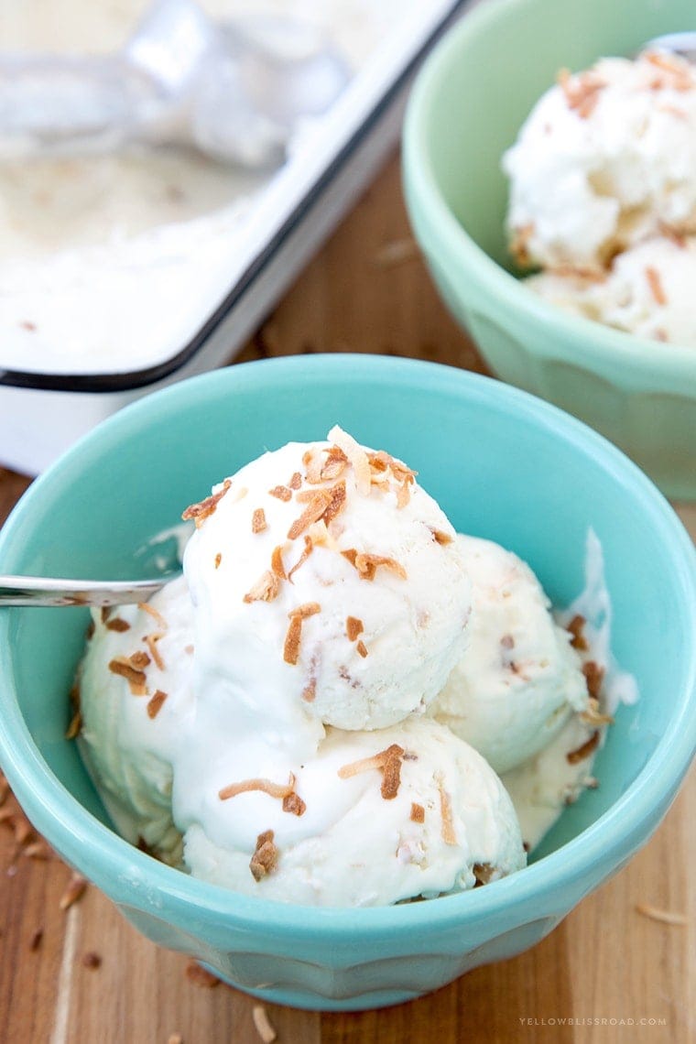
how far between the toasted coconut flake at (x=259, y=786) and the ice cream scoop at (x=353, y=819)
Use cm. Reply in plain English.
Around 1.7 cm, point to point.

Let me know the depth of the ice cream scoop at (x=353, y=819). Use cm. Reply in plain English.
Somewhere near 30.2 cm.

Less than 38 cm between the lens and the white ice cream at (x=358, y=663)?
yes

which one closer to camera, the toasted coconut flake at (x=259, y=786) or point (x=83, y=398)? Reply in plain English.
The toasted coconut flake at (x=259, y=786) is nearer the lens.

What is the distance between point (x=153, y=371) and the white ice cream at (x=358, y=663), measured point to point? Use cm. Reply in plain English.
About 9.8 cm, straight-line.

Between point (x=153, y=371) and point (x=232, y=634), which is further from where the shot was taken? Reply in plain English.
The more distant is point (x=153, y=371).

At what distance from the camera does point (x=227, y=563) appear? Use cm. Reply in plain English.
Around 31.0 cm.

